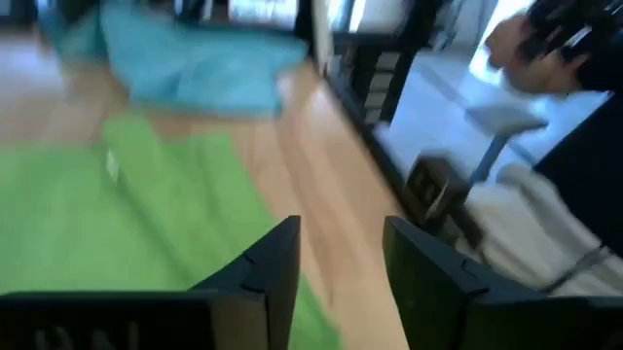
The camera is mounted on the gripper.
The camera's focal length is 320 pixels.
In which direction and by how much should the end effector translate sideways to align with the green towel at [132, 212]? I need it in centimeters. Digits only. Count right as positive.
-15.8

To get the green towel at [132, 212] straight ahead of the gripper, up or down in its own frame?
down

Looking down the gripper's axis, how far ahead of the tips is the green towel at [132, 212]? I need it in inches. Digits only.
5.2

